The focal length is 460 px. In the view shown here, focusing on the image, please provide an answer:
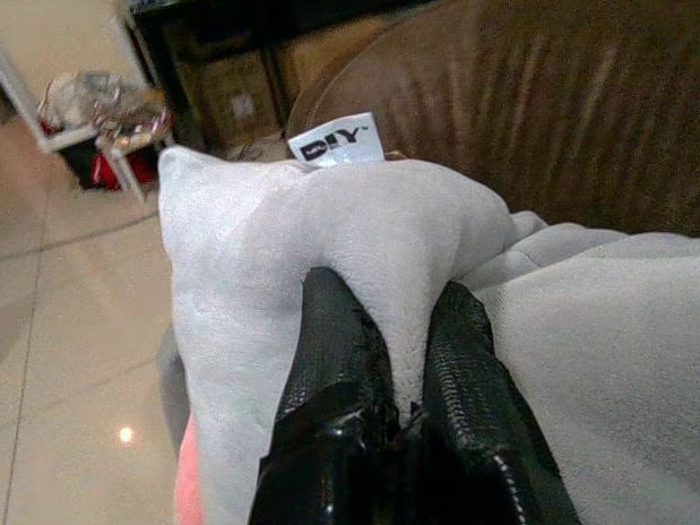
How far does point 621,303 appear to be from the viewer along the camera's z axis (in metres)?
0.086

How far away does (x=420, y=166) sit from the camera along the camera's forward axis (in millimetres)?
106

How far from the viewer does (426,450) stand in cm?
6.2

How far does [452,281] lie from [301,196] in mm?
39

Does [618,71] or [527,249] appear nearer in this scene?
[527,249]

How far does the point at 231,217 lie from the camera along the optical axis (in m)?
0.121

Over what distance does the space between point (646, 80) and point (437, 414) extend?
0.648 meters

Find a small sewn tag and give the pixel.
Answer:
[335,140]

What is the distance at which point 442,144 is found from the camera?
758mm

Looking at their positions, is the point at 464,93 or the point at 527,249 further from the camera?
the point at 464,93

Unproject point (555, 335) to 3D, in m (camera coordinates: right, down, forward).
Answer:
(0.039, 0.014, 0.086)

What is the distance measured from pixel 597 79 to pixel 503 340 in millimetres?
640

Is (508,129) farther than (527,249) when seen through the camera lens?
Yes

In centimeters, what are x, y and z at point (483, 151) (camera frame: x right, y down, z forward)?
(21.4, -17.9, 73.0)

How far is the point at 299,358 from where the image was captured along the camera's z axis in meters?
0.067

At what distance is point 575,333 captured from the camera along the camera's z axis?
0.085 metres

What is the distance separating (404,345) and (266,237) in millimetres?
50

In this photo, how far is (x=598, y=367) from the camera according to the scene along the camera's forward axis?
8.1 cm
